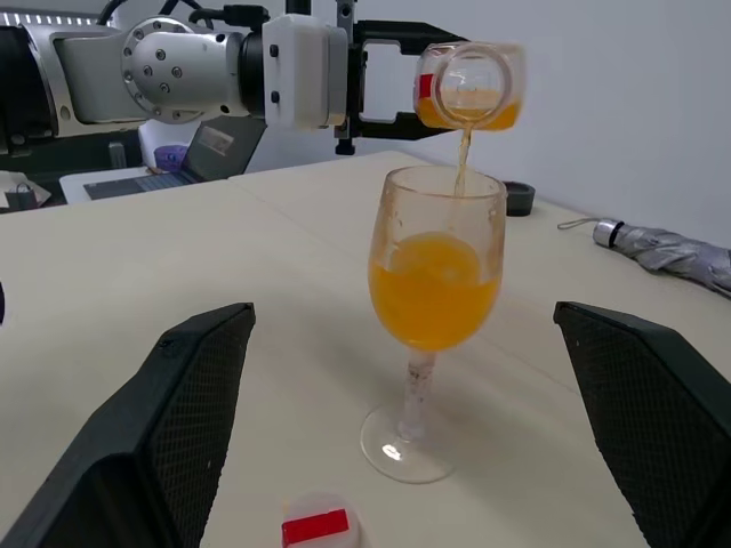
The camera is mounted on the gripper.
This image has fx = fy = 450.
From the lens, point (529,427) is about 312 mm away.
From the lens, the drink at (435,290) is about 218 mm away.
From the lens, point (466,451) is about 292 mm away.
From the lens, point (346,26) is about 248 mm away.
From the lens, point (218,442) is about 79 mm away.
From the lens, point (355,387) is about 340 mm away.
